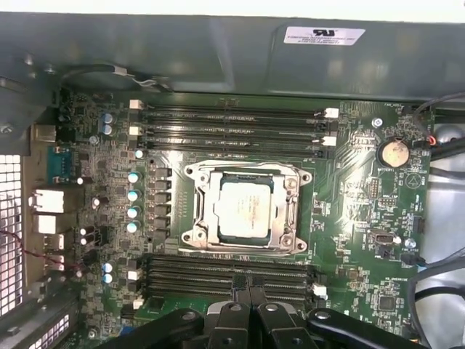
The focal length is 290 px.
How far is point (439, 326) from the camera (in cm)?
25.0
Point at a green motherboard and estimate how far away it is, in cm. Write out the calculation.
Location: (360, 154)
Edge pixels: (78, 219), (422, 219)
Size in the image = 422 - 78 = 344 px
Real size ≈ 28.3 cm
Depth = focal length · real size / size in the image = 290 · 28.3 / 344 = 23.9 cm
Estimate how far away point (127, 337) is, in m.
0.089
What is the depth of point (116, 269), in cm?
24.8
